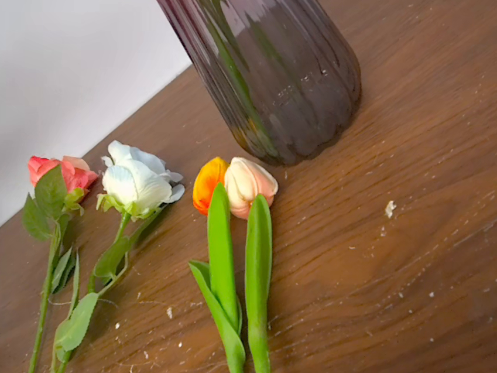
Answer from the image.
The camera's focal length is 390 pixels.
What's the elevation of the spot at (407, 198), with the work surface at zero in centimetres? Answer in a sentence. Measured up from the work surface, the spot at (407, 198) is at 0.0 cm.
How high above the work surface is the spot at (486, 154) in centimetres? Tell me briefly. The spot at (486, 154) is 0.0 cm above the work surface.
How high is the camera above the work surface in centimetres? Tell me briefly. The camera is 18.9 cm above the work surface.
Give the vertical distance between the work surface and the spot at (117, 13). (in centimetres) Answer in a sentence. Relative to the work surface, the height of the spot at (117, 13) is 9.7 cm.
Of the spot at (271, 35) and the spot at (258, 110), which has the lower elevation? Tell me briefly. The one that's lower is the spot at (258, 110).
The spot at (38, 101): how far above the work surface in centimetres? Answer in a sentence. Relative to the work surface, the height of the spot at (38, 101) is 8.7 cm.
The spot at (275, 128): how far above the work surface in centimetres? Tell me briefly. The spot at (275, 128) is 3.9 cm above the work surface.
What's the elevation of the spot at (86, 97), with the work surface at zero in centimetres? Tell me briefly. The spot at (86, 97) is 4.9 cm above the work surface.
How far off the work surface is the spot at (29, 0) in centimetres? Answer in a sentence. Relative to the work surface, the height of the spot at (29, 0) is 17.3 cm.
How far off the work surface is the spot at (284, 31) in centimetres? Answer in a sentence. Measured up from the work surface, the spot at (284, 31) is at 8.4 cm.
